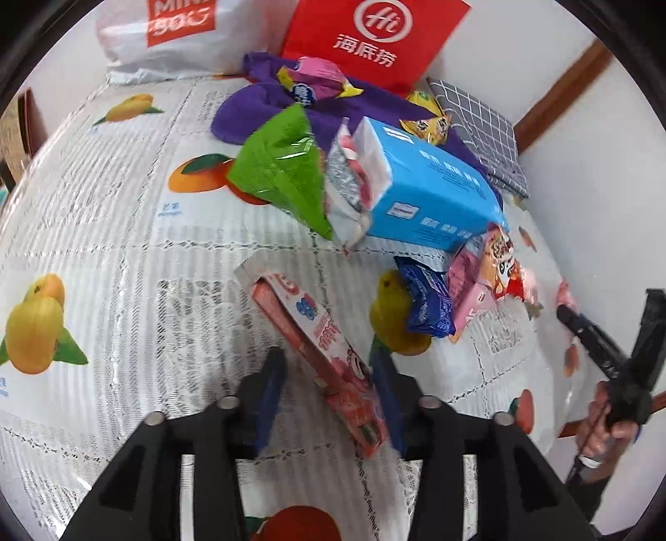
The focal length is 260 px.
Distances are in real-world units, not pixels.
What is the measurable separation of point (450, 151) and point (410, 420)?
428 mm

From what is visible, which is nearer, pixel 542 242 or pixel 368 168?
pixel 368 168

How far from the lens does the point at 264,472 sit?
0.10 m

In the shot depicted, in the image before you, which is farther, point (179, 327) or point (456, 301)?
point (456, 301)

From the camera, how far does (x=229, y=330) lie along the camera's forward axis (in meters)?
0.12

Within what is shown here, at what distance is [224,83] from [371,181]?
0.25 meters

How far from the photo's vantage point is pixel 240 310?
0.430 feet

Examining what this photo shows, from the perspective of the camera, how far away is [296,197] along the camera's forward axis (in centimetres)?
15.0

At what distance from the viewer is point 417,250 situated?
0.21 metres

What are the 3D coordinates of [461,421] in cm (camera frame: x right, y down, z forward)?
(4.4, 4.4, 6.8)

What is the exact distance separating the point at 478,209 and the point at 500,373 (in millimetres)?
146

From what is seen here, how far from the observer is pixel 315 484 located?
4.10 inches

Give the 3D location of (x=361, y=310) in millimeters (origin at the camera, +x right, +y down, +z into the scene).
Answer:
(21, 14, 160)

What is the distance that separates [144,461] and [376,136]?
0.702 ft

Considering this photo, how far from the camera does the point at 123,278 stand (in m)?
0.11

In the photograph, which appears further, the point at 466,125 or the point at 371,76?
the point at 466,125

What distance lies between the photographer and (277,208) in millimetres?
170

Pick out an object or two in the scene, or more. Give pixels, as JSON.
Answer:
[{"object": "long red-and-pink snack pack", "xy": [321, 346]}]
